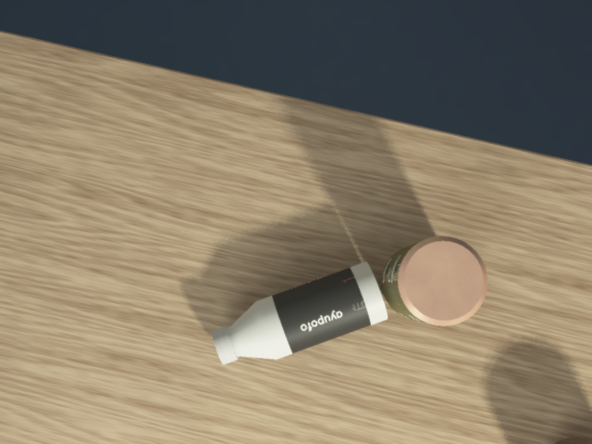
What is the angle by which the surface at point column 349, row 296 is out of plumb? 81 deg
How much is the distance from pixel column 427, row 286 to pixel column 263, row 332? 147mm
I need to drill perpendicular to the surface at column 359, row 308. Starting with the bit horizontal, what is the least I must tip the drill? 71 deg
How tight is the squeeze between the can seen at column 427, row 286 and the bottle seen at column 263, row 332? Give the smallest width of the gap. 6mm
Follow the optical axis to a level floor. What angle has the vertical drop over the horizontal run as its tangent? 85 deg
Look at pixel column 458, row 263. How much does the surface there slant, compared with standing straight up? 90 deg
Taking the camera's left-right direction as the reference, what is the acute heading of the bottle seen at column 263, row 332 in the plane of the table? 20 deg
